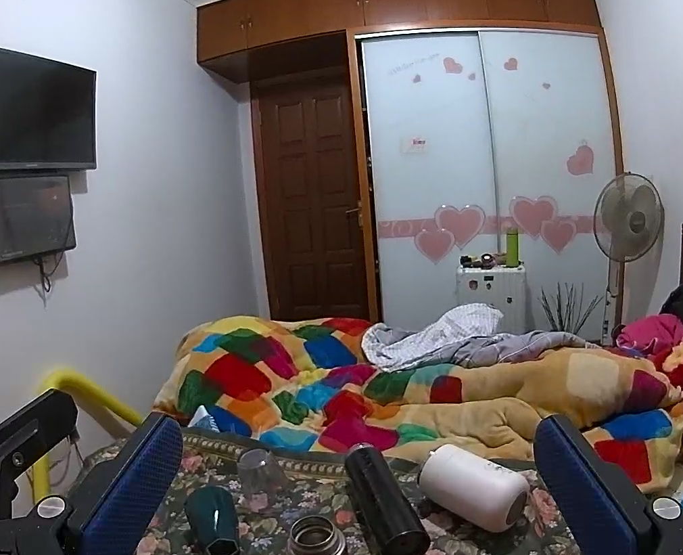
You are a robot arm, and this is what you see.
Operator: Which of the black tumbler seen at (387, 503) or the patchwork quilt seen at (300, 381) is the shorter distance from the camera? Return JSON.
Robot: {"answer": "black tumbler"}
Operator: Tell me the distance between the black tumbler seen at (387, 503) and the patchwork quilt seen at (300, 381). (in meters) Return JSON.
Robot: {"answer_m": 0.7}
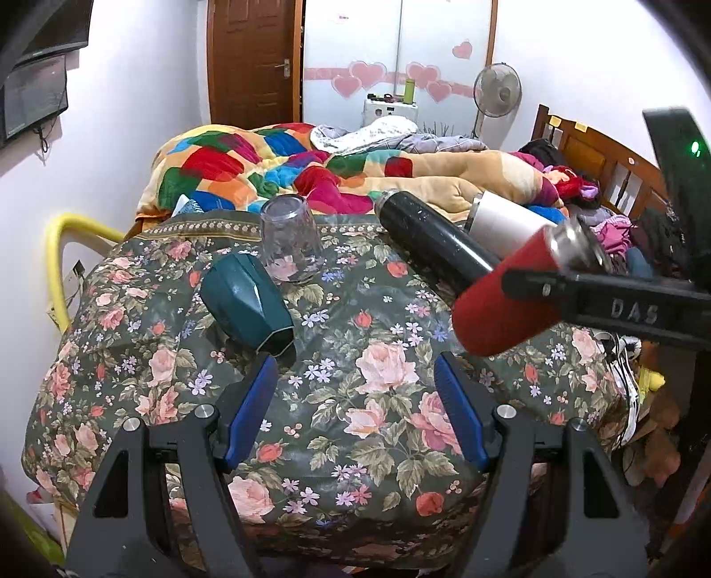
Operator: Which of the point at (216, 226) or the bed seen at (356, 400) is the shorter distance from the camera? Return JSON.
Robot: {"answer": "bed seen at (356, 400)"}
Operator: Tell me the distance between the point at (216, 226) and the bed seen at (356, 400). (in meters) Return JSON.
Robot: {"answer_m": 0.4}
